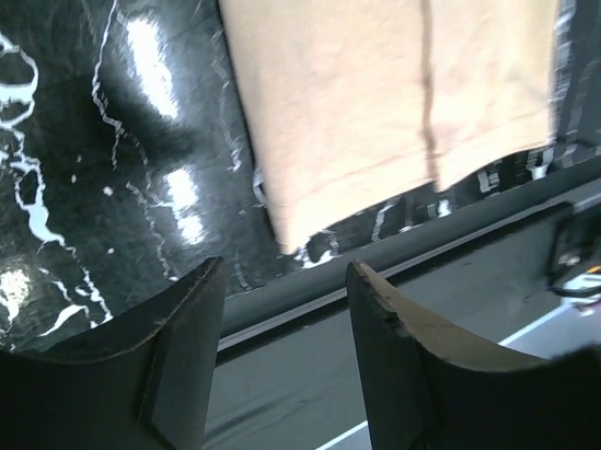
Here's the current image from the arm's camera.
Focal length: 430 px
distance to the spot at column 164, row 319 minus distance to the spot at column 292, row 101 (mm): -122
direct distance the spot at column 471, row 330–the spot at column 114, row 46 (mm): 353
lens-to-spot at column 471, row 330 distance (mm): 383
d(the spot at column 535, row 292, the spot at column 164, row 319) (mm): 414
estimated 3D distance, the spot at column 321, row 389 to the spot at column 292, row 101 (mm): 210
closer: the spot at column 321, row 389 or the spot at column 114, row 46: spot at column 114, row 46
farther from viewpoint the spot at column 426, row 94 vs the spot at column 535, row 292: spot at column 535, row 292
